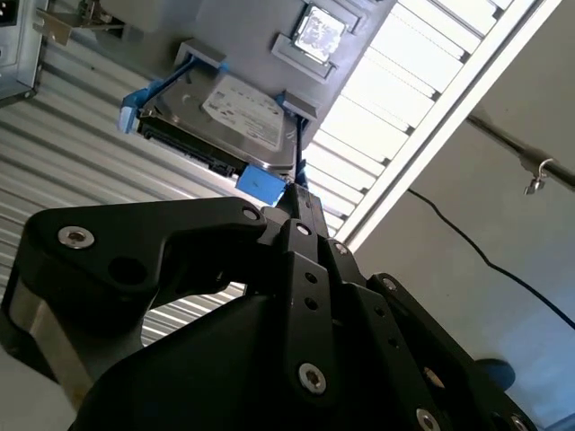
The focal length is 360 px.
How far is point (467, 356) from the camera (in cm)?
9.1
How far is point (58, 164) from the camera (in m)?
0.381
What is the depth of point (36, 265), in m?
0.065
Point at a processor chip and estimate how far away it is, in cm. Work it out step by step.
Pixel: (320, 30)
Edges: (300, 23), (337, 45)
Apparent span = √((337 − 300)² + (45 − 23)²) = 43 px
Physical span ≈ 3.6 cm
Depth = focal length × physical span ÷ apparent span = 360 × 3.6 ÷ 43 = 30.1 cm
